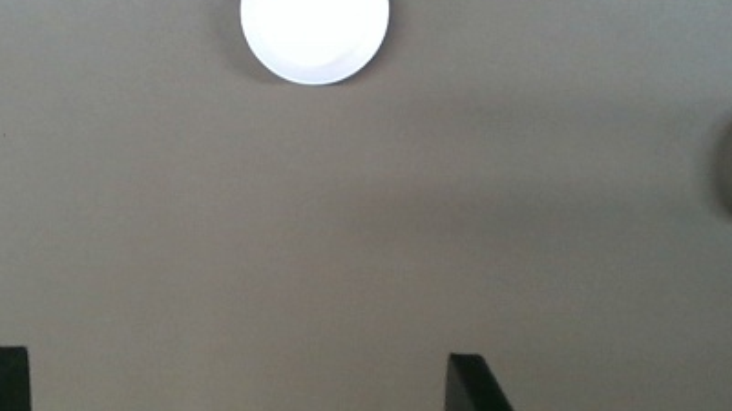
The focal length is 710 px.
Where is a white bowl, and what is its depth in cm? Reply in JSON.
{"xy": [316, 4], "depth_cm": 60.4}
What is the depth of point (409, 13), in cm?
61.5
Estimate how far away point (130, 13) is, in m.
0.614
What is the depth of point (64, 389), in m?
0.674
